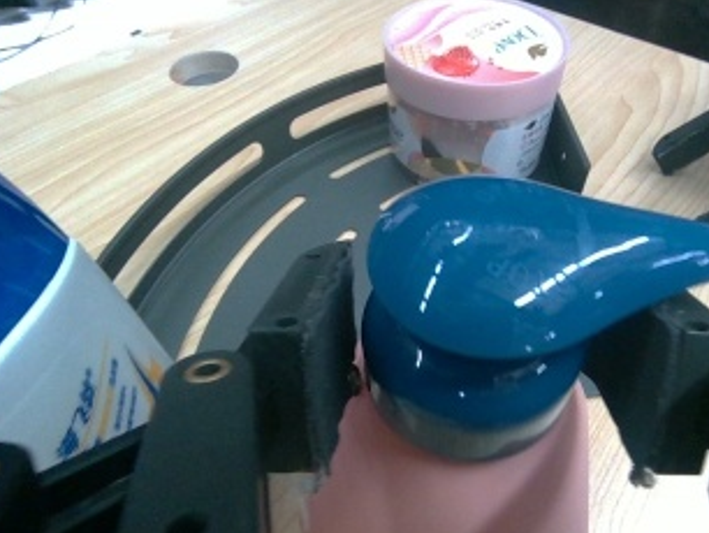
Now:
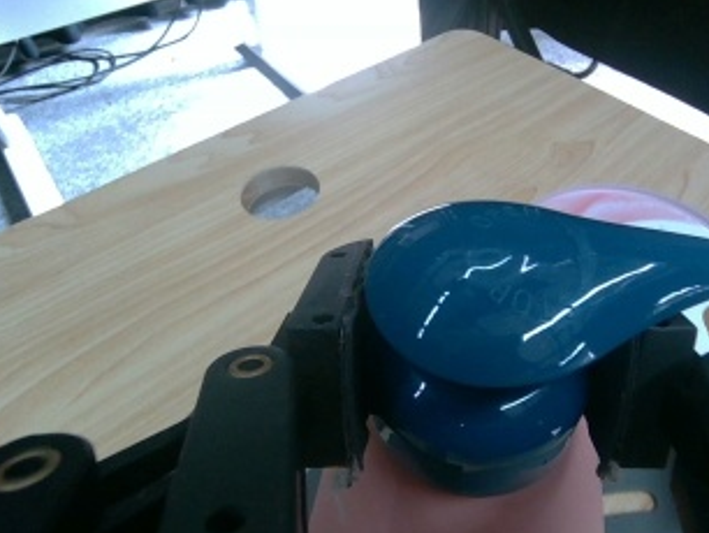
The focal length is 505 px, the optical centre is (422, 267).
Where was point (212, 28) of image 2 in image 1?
[102, 17]
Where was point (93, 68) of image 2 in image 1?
out of view
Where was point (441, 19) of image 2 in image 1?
out of view
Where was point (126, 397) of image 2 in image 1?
[96, 205]
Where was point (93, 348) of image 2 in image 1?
[59, 180]
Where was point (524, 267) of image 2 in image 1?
moved
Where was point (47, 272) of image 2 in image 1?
[0, 137]
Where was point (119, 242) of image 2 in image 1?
[64, 112]
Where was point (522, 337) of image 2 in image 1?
moved
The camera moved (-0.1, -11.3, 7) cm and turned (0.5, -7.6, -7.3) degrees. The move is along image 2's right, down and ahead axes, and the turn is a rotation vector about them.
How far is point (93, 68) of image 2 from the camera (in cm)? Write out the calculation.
In image 1: out of view, so can't triangulate
Depth ≈ 159.0 cm
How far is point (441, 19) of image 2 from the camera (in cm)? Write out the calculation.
In image 1: out of view, so can't triangulate
Depth ≈ 117.9 cm
